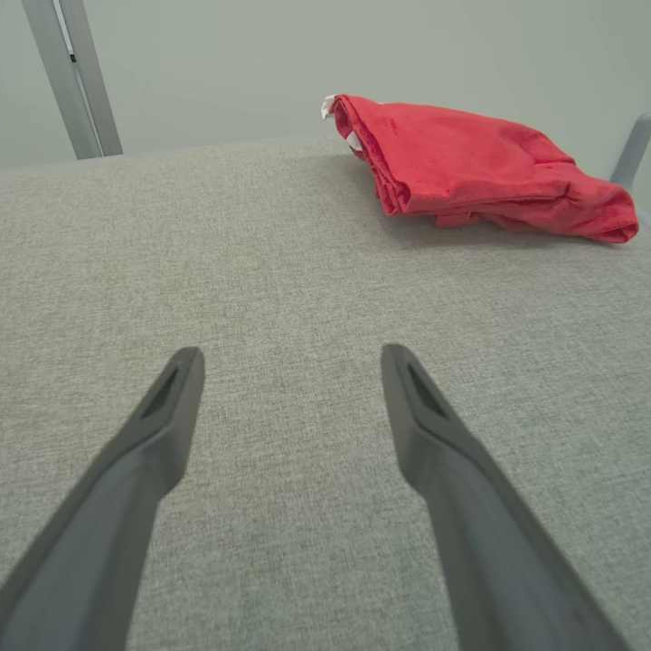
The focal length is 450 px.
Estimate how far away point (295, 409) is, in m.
0.178
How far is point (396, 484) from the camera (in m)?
0.157
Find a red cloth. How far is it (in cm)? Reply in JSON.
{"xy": [470, 168], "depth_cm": 24.5}
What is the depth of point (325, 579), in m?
0.138
